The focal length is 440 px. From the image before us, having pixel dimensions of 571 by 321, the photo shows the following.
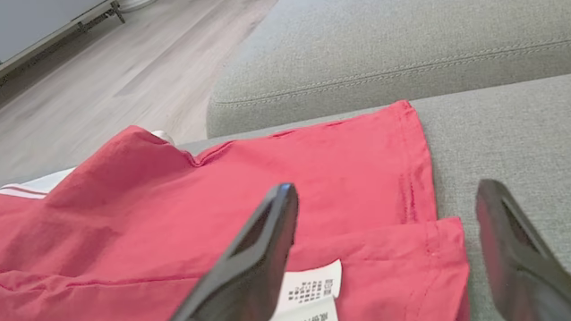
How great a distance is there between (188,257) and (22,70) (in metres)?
3.001

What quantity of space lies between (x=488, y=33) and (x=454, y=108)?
0.188 m

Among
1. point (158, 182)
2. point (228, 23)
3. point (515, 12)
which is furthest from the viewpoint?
point (228, 23)

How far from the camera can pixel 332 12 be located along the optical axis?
585mm

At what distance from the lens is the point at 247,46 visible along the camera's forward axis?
2.087 ft

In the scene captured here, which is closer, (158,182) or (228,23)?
(158,182)

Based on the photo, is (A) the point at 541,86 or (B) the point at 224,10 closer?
(A) the point at 541,86

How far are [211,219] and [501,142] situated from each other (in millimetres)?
175

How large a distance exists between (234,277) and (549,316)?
0.054 meters

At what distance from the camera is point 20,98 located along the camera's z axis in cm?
232.3

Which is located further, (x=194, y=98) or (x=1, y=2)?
(x=1, y=2)

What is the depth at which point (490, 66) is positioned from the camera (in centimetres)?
41.9

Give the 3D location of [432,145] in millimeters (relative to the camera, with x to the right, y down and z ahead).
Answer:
(90, -9, 260)

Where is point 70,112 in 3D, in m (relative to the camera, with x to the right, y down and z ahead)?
(-0.819, -0.188, 1.914)

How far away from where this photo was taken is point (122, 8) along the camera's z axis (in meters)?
3.221

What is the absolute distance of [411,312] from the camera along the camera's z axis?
0.151m

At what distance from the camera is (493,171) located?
219 millimetres

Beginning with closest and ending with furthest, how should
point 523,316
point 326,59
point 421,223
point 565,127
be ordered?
point 523,316 < point 421,223 < point 565,127 < point 326,59

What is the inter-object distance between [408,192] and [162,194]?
171 mm

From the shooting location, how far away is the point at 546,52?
39.6 centimetres

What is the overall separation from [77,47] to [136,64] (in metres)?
0.947

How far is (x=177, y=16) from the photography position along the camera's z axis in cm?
269.6

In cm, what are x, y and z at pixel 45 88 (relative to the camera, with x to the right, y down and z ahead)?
(-111.3, -34.3, 234.3)
